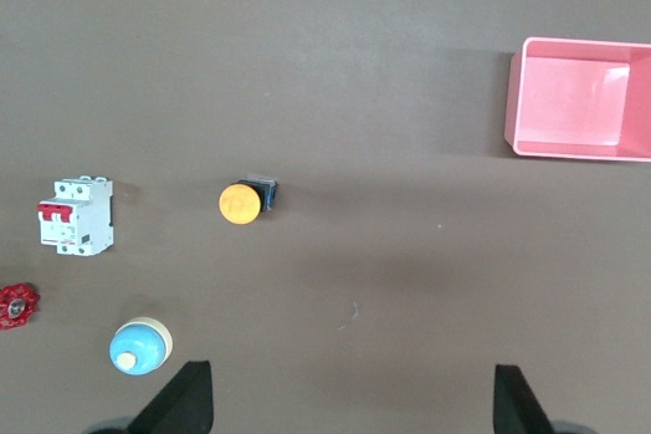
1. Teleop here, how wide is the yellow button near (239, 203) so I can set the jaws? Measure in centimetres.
Around 4 centimetres, I'd say.
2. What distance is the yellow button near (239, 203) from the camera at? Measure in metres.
It's 0.46 metres away.
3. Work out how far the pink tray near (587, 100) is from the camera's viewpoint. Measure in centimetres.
Approximately 52 centimetres.
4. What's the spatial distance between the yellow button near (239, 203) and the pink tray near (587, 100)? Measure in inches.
Looks like 15 inches.
